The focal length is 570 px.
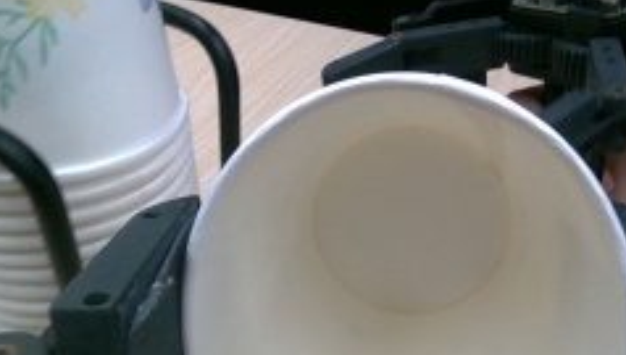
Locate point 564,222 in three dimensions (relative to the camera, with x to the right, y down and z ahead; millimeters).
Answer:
(36, 6, 80)

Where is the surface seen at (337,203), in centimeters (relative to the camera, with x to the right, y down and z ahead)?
(0.5, 0.5, 10.6)

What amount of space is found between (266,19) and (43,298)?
481mm

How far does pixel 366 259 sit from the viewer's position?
0.360ft

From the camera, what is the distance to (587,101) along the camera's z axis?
0.537 ft

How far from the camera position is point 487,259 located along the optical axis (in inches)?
4.03

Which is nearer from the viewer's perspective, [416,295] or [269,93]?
[416,295]

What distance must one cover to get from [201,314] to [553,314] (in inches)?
2.05

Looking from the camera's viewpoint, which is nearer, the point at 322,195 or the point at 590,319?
the point at 590,319

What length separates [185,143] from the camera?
0.520 feet

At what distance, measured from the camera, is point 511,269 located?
3.87 inches

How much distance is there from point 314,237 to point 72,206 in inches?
2.37

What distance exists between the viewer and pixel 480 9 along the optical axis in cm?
24.6

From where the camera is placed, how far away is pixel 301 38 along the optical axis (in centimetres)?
54.3

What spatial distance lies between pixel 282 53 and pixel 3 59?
1.310 ft

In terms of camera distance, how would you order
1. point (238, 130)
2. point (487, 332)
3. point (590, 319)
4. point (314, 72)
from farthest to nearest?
point (314, 72) → point (238, 130) → point (487, 332) → point (590, 319)

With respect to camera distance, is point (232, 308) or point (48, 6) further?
point (48, 6)

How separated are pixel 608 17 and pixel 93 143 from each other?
0.590ft

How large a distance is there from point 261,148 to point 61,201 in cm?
6.2

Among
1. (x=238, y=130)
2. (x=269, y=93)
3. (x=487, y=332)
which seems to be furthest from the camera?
(x=269, y=93)

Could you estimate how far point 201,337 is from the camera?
0.263 ft

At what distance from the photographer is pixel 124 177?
138 mm

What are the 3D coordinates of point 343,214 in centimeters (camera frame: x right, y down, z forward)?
(0.6, 0.7, 10.7)
